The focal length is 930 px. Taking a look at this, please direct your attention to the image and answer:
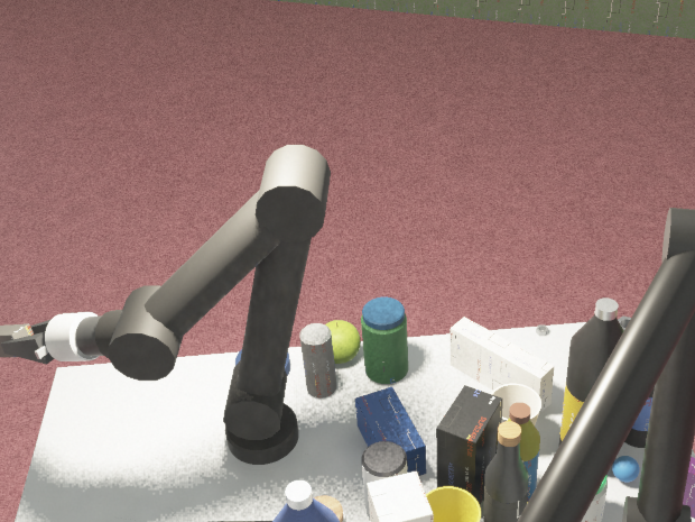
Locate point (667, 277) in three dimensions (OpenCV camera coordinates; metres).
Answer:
(0.345, 0.018, 0.998)

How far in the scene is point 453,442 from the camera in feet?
4.327

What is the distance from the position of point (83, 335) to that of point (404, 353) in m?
0.549

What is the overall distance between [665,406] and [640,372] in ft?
0.543

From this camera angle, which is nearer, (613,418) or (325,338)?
(613,418)

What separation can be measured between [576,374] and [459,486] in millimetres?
241

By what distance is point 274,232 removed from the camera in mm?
1218

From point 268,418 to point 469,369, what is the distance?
38.1 centimetres

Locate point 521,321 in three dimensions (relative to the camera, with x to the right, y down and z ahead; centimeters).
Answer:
(53.6, 18.6, 284.6)

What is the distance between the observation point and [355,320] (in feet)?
9.525

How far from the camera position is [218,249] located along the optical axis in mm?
1227

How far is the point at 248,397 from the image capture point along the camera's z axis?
1426 mm

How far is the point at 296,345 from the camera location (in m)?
2.833

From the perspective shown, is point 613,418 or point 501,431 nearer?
point 613,418

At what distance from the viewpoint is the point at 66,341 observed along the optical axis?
132.5cm

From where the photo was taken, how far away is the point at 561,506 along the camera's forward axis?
0.915m

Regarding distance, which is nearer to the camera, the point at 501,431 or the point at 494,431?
the point at 501,431

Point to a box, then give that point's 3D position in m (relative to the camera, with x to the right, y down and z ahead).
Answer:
[468, 440], at (0.169, 0.252, 1.299)

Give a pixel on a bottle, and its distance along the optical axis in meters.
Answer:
(504, 487), 1.255 meters
